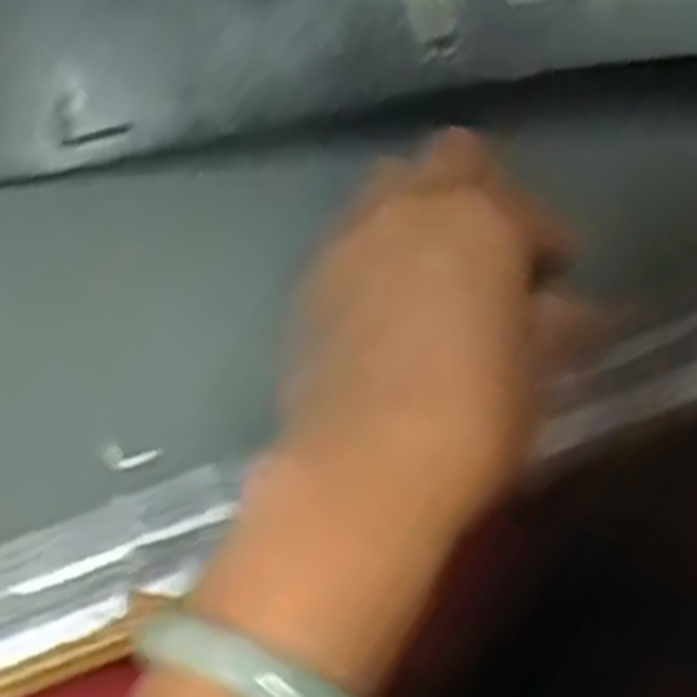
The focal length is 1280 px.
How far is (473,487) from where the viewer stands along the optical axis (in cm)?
31.9

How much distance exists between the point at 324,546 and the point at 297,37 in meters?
0.18

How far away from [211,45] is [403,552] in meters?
0.20

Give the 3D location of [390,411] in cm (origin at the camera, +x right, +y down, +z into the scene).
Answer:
(1.0, 1.6, 32.0)

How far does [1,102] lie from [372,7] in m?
0.13

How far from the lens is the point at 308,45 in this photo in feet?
1.34

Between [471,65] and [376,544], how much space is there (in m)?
0.17

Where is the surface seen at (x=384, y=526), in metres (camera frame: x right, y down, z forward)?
(0.009, 0.043, 0.308)

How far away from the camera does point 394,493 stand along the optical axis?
312 millimetres

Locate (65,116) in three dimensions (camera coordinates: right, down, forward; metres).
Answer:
(-0.095, -0.078, 0.423)

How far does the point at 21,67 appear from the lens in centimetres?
43.4

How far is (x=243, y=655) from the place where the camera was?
0.929 ft

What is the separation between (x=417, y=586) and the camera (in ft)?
1.00

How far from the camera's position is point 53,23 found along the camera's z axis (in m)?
0.44

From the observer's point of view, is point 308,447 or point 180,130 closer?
point 308,447

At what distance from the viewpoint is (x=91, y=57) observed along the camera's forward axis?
16.98 inches

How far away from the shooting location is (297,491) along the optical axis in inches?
12.07
